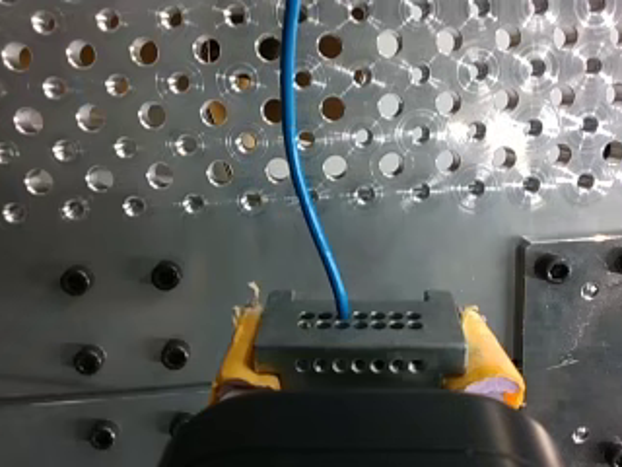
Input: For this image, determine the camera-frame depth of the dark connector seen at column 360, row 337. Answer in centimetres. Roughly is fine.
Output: Approximately 11 centimetres.
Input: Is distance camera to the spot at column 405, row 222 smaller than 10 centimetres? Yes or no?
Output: no
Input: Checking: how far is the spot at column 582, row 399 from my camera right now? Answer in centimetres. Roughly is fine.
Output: Maybe 22 centimetres.
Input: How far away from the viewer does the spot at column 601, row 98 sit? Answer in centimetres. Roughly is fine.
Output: Looks like 20 centimetres.
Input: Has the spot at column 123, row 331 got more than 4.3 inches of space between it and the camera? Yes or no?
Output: yes
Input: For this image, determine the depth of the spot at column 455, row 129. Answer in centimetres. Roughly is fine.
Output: That's 20 centimetres.
